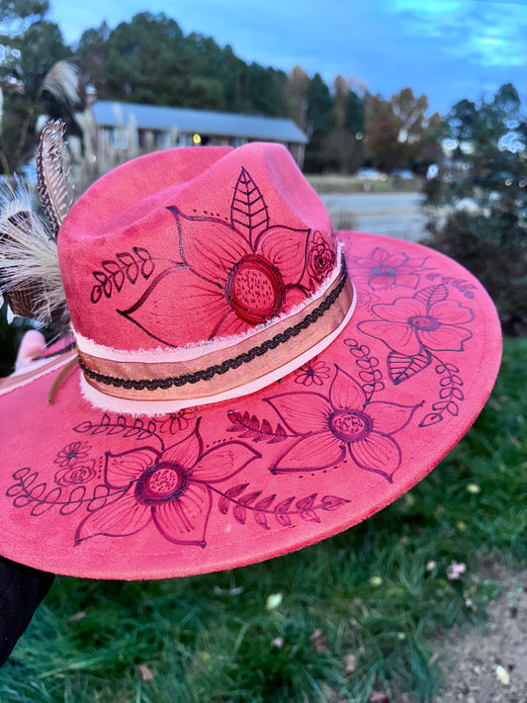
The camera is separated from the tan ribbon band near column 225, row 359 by 382 millimeters.
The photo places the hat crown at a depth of 365 millimeters.
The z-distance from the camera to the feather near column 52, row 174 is 442 millimeters.
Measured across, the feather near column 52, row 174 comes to 22 millimeters.
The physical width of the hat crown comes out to 171 millimeters.
